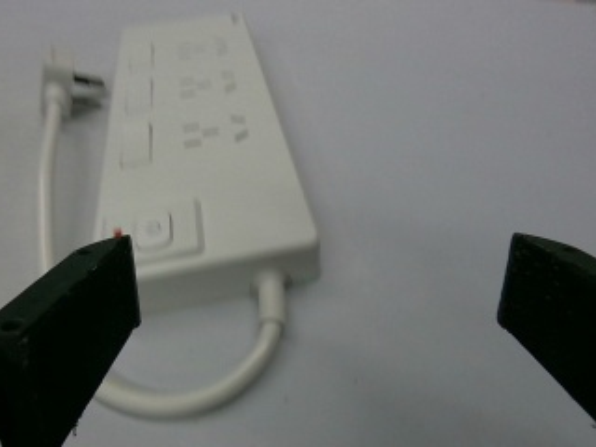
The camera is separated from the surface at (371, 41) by thirty centimetres.
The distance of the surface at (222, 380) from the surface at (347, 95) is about nineteen centimetres.
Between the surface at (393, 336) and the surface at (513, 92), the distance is nineteen centimetres.
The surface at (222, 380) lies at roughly fourteen centimetres from the camera.
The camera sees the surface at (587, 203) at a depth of nineteen centimetres.
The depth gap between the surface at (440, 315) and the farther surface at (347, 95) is ten centimetres.
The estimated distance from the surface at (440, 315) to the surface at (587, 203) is ten centimetres.
